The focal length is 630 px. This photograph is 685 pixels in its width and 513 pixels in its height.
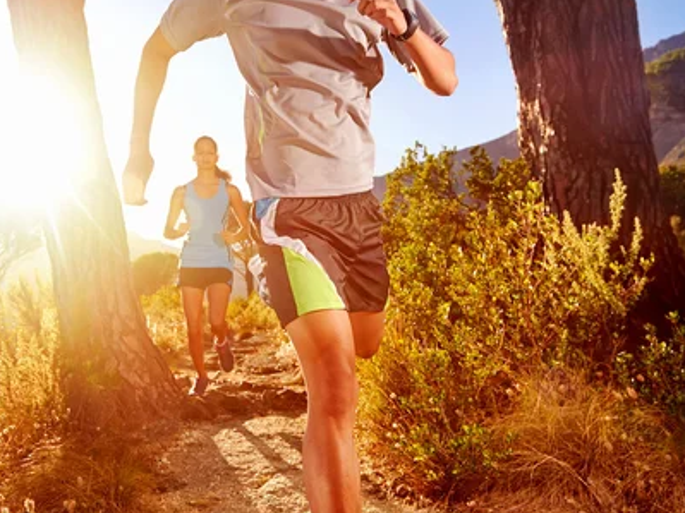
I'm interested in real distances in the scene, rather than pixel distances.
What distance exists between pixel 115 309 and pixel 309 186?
2819 millimetres

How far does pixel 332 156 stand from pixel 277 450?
240 cm

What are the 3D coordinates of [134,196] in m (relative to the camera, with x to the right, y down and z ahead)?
(-0.71, -0.21, 2.08)

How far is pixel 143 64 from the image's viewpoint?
2160 millimetres

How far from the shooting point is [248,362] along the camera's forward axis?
725 cm

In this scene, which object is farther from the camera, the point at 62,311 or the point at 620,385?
the point at 62,311

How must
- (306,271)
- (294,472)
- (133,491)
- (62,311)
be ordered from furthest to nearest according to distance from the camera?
(62,311) → (294,472) → (133,491) → (306,271)

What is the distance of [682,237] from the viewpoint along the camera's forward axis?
7129 mm

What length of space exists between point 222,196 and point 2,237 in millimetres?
28294

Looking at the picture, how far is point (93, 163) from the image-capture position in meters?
4.33

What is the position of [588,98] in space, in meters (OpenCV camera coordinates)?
(1.62, -1.05, 4.32)

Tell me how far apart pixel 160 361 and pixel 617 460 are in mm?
2992

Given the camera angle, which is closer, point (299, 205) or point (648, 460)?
point (299, 205)

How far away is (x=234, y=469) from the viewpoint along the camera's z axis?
3.50 m

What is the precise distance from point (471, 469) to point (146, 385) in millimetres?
2427

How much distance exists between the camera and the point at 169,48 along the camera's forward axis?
215cm

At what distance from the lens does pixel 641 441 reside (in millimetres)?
2960

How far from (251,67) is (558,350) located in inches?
85.1

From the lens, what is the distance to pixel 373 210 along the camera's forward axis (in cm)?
219

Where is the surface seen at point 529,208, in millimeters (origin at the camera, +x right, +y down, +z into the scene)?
(1095, -285, 3811)

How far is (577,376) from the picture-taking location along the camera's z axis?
336cm

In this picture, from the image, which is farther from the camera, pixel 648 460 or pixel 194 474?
pixel 194 474

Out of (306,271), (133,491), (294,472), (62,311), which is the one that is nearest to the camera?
(306,271)
